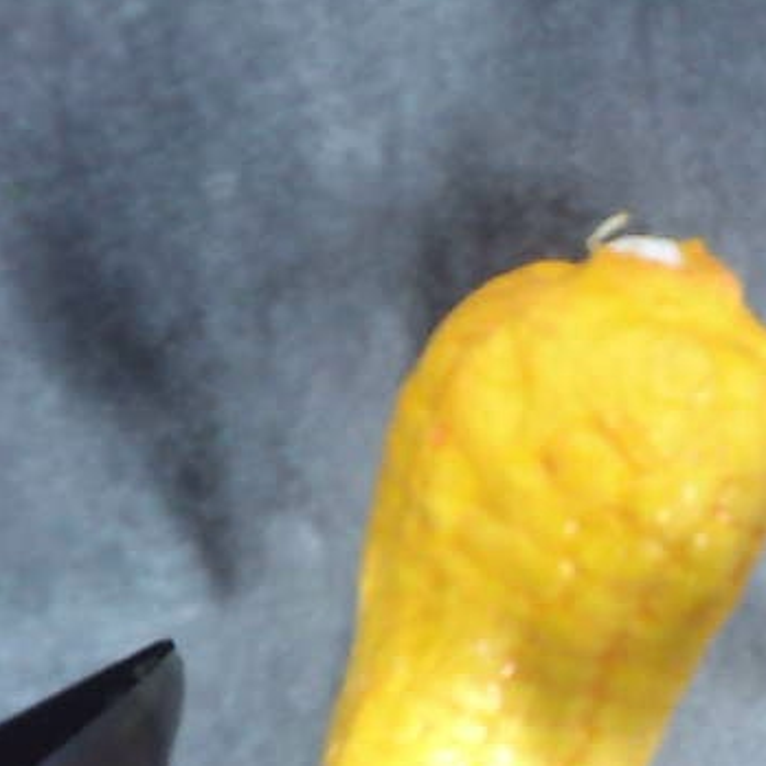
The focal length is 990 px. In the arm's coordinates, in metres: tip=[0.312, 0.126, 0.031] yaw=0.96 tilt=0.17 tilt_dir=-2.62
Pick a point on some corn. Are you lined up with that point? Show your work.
Corn: at (554, 615)
Spot straight below the gripper: (512, 715)
Error right in the picture ~ 0.006 m
Error up in the picture ~ 0.023 m
Picture right, in the arm's axes = (cos(yaw), sin(yaw)) = (cos(0.96), sin(0.96)) = (0.574, 0.819)
Picture up, in the arm's axes = (-sin(yaw), cos(yaw)) = (-0.819, 0.574)
Move = error right * picture right + error up * picture up = 0.006 * (0.574, 0.819) + 0.023 * (-0.819, 0.574) = (-0.015, 0.018) m
New position = tip + move = (0.312, 0.126) + (-0.015, 0.018) = (0.297, 0.144) m
Distance to move = sqrt((-0.015)**2 + 0.018**2) = 0.023 m
Lined up (within 0.02 m)? 0.023 >= 0.02, so no
